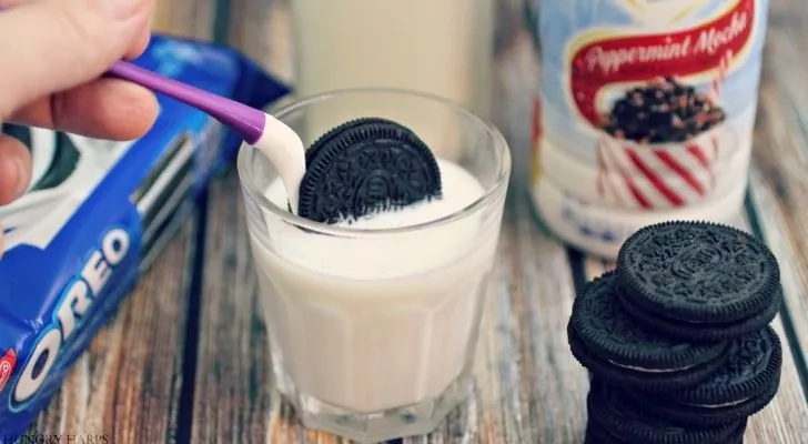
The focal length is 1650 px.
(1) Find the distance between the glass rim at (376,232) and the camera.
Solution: 18.4 inches
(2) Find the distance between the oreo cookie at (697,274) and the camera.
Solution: 18.3 inches
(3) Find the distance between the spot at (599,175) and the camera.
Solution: 22.2 inches
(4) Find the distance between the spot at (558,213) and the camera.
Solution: 23.0 inches
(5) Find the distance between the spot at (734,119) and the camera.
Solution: 21.9 inches
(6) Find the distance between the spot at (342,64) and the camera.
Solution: 23.4 inches
